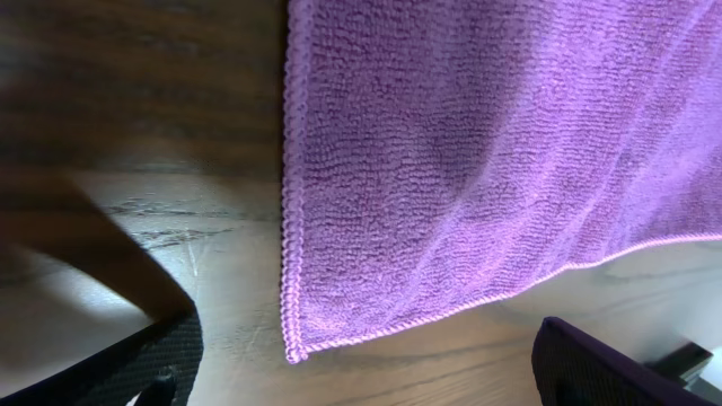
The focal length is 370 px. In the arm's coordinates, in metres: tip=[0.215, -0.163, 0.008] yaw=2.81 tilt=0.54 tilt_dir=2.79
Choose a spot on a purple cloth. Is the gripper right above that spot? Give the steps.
Purple cloth: pixel (502, 157)
Where the gripper would land: (329, 292)
Gap right in the picture ≈ 0.064 m
Gap up in the picture ≈ 0.033 m
Picture right, in the arm's axes = (cos(yaw), sin(yaw)) = (cos(2.81), sin(2.81)) = (-0.946, 0.326)
Picture up, in the arm's axes = (-sin(yaw), cos(yaw)) = (-0.326, -0.946)
Move = gap right · picture right + gap up · picture up = 0.064 · (-0.946, 0.326) + 0.033 · (-0.326, -0.946) = (-0.071, -0.010) m
New position = tip + move = (0.215, -0.163) + (-0.071, -0.010) = (0.144, -0.173) m
Distance to move = √((-0.071)² + (-0.010)²) = 0.072 m
Lined up (within 0.02 m)? 0.072 ≥ 0.02, so no
